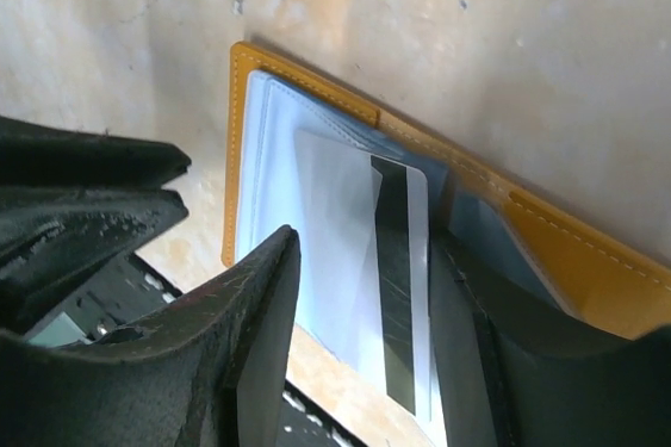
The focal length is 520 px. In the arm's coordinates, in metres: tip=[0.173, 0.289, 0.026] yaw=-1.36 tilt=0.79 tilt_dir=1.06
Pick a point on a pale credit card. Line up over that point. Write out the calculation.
Pale credit card: at (349, 234)
Spot straight below the gripper: (370, 231)
Gap right in the picture ≈ -0.009 m
Gap up in the picture ≈ -0.004 m
Picture right, in the arm's axes = (cos(yaw), sin(yaw)) = (cos(-1.36), sin(-1.36)) = (0.209, -0.978)
Picture up, in the arm's axes = (-sin(yaw), cos(yaw)) = (0.978, 0.209)
Move = gap right × picture right + gap up × picture up = -0.009 × (0.209, -0.978) + (-0.004) × (0.978, 0.209) = (-0.006, 0.008) m
Target = tip + move = (0.173, 0.289) + (-0.006, 0.008) = (0.167, 0.297) m
Distance to move = √((-0.006)² + 0.008²) = 0.010 m
Lined up to begin with (within 0.02 m)? 0.010 < 0.02, so yes
